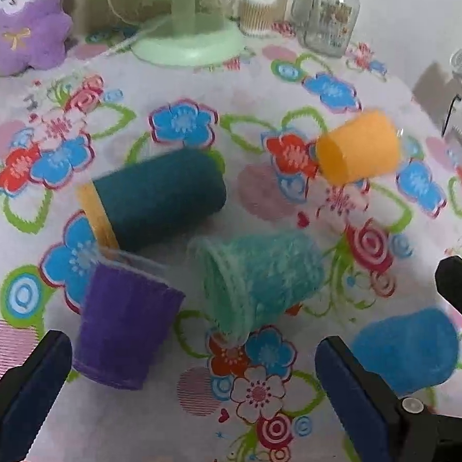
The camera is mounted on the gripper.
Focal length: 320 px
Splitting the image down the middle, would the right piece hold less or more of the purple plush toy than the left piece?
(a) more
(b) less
(b) less
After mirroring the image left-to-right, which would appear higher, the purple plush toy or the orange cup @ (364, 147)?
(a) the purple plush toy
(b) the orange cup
(a) the purple plush toy
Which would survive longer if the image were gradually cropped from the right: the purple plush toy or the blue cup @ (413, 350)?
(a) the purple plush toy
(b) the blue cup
(a) the purple plush toy
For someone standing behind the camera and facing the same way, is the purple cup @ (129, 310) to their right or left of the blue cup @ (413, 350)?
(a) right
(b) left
(b) left
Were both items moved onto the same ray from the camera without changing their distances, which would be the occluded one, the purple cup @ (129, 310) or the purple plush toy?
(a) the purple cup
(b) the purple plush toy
(b) the purple plush toy
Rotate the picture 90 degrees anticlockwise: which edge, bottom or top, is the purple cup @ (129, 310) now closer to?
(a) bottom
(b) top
(a) bottom
